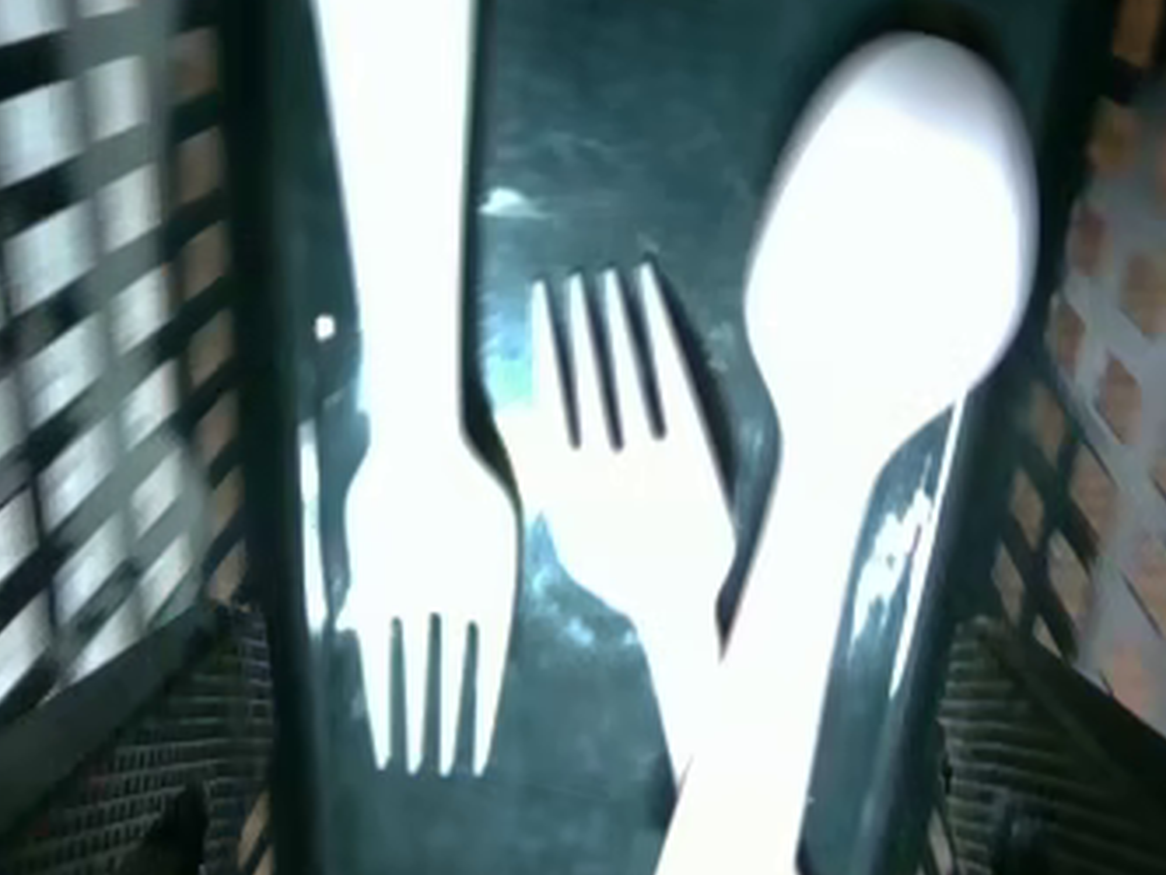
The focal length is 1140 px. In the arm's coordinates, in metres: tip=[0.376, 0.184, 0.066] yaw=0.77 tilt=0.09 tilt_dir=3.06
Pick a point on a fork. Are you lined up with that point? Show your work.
Fork: at (614, 467)
Where the gripper would land: (631, 351)
Error right in the picture ≈ -0.003 m
Error up in the picture ≈ -0.020 m
Picture right, in the arm's axes = (cos(yaw), sin(yaw)) = (cos(0.77), sin(0.77)) = (0.718, 0.696)
Picture up, in the arm's axes = (-sin(yaw), cos(yaw)) = (-0.696, 0.718)
Move = error right × picture right + error up × picture up = -0.003 × (0.718, 0.696) + (-0.020) × (-0.696, 0.718) = (0.012, -0.016) m
New position = tip + move = (0.376, 0.184) + (0.012, -0.016) = (0.388, 0.168) m
Distance to move = √(0.012² + (-0.016)²) = 0.02000 m
Lined up (within 0.02 m)? 0.02000 ≥ 0.02, so no
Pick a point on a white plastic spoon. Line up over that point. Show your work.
White plastic spoon: at (894, 253)
Where the gripper would land: (631, 351)
Error right in the picture ≈ 0.033 m
Error up in the picture ≈ 0.020 m
Picture right, in the arm's axes = (cos(yaw), sin(yaw)) = (cos(0.77), sin(0.77)) = (0.718, 0.696)
Picture up, in the arm's axes = (-sin(yaw), cos(yaw)) = (-0.696, 0.718)
Move = error right × picture right + error up × picture up = 0.033 × (0.718, 0.696) + 0.020 × (-0.696, 0.718) = (0.010, 0.037) m
New position = tip + move = (0.376, 0.184) + (0.010, 0.037) = (0.386, 0.221) m
Distance to move = √(0.010² + 0.037²) = 0.038 m
Already lined up (within 0.02 m)? 0.038 ≥ 0.02, so no
